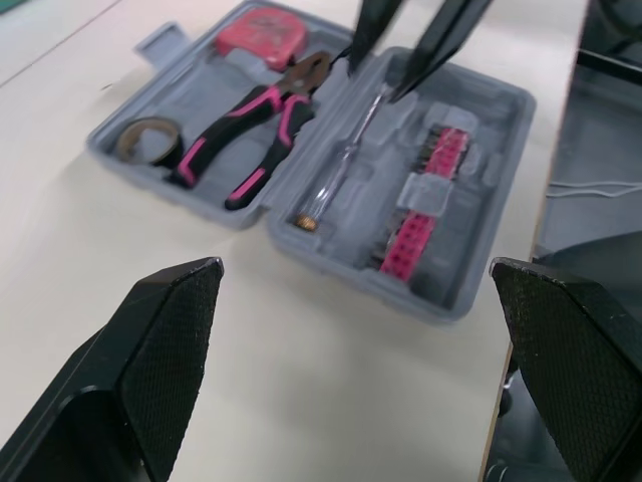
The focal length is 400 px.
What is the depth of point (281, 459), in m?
0.177
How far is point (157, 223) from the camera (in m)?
0.235
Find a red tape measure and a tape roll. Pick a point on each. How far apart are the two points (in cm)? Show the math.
Red tape measure: at (263, 24), depth ≈ 31.0 cm
Tape roll: at (143, 139), depth ≈ 25.8 cm
Gap across the image ≈ 12.4 cm
Depth gap = 31.0 − 25.8 = 5.2 cm
Total distance = √(gap across the image² + depth gap²) = √(12.4² + 5.2²) = 13.4 cm
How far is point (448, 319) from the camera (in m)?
0.199
